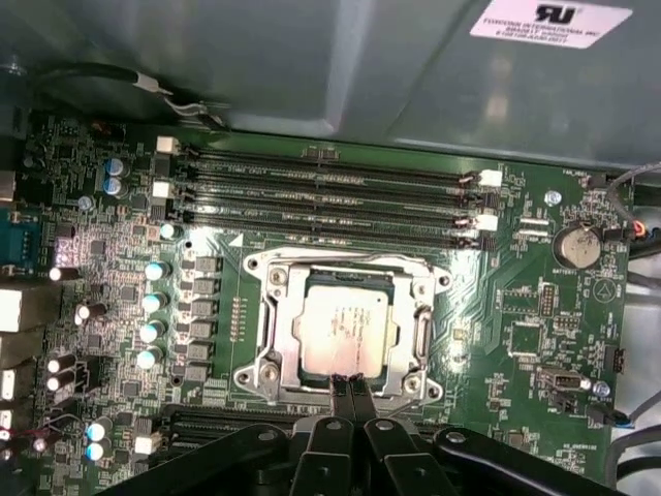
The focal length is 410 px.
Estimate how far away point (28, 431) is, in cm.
19.6
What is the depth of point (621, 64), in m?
0.11
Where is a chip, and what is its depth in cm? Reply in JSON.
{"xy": [131, 388], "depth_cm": 20.0}
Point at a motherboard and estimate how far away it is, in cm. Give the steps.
Position in the image: (230, 269)
Opposite edges: (61, 305), (620, 332)
Apparent size = sqrt((620 - 61)^2 + (332 - 305)^2) = 560 px
Physical size ≈ 28.5 cm
Depth = focal length * physical size / apparent size = 410 * 28.5 / 560 = 20.9 cm
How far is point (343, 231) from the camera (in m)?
0.20
